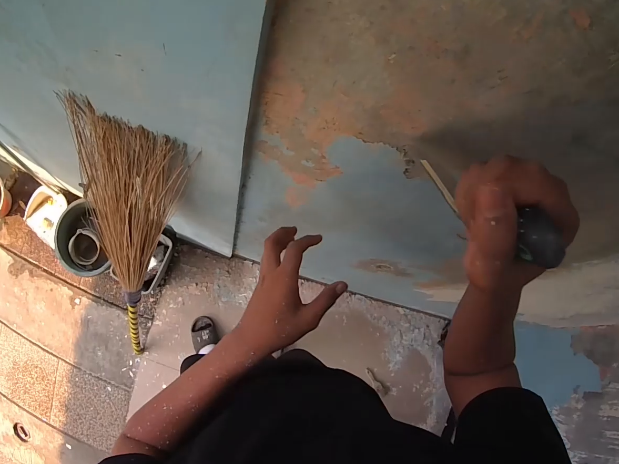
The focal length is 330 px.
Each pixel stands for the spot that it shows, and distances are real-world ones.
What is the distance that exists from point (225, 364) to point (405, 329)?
1.466 metres

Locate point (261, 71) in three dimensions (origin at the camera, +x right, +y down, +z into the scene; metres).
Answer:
(-0.044, -0.150, 0.273)

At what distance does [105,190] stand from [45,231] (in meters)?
1.113

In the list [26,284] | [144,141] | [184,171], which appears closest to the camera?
[144,141]

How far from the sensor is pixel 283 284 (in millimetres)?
364

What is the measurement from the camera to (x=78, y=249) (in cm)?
114.2

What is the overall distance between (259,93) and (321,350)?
4.536 feet

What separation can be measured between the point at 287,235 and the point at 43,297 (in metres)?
1.456

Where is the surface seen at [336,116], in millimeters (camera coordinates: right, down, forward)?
(28, -116, 312)

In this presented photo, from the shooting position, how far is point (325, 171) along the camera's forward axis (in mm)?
441

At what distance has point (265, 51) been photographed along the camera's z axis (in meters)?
0.245

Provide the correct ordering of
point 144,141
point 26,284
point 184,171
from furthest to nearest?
point 26,284 > point 184,171 > point 144,141

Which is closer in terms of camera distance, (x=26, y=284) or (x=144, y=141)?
(x=144, y=141)

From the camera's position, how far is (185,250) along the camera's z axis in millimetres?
1397

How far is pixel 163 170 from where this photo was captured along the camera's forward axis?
0.470 meters

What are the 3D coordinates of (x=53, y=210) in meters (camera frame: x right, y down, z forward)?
(-1.259, -0.082, 1.227)

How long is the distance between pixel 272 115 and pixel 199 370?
311 millimetres

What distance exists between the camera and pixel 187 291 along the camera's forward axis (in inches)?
53.68

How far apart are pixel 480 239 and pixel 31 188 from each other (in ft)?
6.275

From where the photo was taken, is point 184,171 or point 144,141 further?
point 184,171

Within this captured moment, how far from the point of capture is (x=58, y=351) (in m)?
1.134

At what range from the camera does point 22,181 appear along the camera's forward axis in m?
1.209
